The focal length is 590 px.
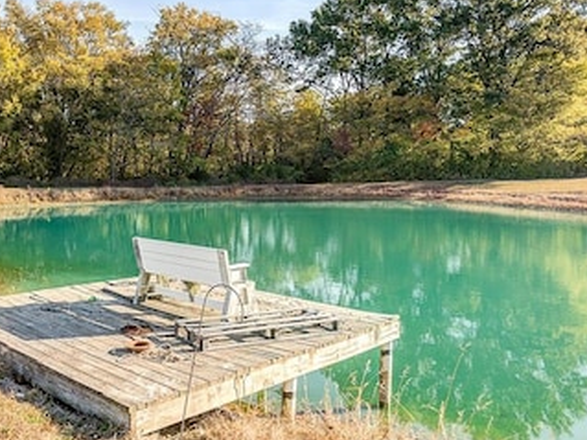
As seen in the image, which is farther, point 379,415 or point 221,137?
point 221,137

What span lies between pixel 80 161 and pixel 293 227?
18.8 metres

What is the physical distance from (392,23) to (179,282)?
37435mm

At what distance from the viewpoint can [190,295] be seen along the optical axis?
6.64 m

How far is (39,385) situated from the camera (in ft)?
16.0

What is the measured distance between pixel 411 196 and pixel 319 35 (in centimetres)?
1391

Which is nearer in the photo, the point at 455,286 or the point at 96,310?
the point at 96,310

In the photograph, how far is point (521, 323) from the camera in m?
11.1

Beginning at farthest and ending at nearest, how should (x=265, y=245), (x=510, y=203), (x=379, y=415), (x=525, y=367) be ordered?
1. (x=510, y=203)
2. (x=265, y=245)
3. (x=525, y=367)
4. (x=379, y=415)

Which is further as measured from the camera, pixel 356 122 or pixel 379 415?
pixel 356 122

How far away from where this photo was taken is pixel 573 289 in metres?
13.9

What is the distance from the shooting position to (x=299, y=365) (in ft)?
18.8

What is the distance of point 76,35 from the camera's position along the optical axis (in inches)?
1359

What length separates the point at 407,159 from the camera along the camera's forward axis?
132ft

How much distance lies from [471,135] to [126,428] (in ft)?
126

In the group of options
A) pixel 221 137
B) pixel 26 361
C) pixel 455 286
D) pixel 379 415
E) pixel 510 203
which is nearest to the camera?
pixel 26 361

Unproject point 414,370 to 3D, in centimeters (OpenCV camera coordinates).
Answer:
(149, 194, 821)

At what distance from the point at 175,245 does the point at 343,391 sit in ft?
8.74

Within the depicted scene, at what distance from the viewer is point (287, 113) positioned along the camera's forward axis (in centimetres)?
4050

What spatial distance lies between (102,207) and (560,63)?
94.5ft

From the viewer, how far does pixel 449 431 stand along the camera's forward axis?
6.40 metres

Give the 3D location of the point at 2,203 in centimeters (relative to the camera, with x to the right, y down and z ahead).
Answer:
(-1464, -79, 2747)

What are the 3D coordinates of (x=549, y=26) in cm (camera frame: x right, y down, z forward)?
(1558, -1222, 4013)
